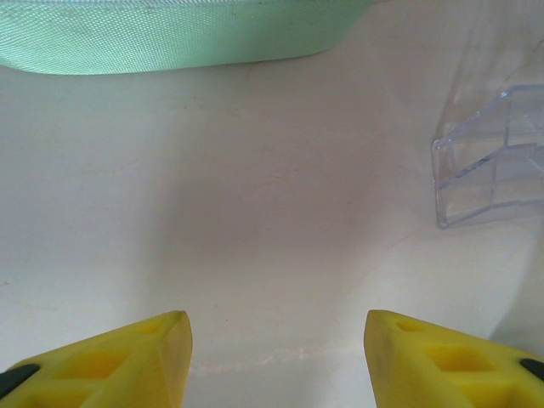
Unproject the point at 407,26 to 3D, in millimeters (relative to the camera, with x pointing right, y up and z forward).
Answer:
(94, 123, 230)

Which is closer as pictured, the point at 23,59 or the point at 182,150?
the point at 23,59

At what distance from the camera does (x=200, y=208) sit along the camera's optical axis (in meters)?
0.203

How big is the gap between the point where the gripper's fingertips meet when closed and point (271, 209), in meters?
0.123

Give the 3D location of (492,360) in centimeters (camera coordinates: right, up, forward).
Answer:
(4.2, -3.0, 6.4)

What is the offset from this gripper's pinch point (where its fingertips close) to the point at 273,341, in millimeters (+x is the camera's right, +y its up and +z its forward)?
(-1, -54, 122)

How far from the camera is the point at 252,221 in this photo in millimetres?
210

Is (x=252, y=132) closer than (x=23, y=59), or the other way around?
(x=23, y=59)

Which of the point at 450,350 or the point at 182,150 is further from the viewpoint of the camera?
the point at 182,150

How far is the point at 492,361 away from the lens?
0.063 meters

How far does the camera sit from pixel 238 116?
20.6cm

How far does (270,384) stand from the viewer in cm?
21.6

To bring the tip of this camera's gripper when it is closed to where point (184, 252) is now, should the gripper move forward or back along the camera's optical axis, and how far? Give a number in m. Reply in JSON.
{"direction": "forward", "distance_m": 0.108}

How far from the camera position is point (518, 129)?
25.3cm

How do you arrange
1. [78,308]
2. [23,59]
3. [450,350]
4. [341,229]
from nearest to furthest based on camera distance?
1. [450,350]
2. [23,59]
3. [78,308]
4. [341,229]

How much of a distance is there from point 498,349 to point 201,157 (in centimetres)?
17.1

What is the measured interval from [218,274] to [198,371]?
6.1 cm

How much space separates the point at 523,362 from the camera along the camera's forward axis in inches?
2.46

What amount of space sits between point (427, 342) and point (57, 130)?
203mm

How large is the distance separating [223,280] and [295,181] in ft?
0.252

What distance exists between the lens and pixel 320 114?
21.8 cm

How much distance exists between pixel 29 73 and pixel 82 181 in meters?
0.064

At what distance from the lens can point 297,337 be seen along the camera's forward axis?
0.720ft

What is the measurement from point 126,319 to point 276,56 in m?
0.180

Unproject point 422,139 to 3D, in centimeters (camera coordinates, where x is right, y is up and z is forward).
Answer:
(10.6, 4.5, 23.5)

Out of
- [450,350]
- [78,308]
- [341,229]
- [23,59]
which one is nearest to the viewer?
[450,350]

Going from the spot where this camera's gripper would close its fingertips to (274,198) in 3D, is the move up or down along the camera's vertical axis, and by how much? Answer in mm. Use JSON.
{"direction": "up", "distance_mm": 38}
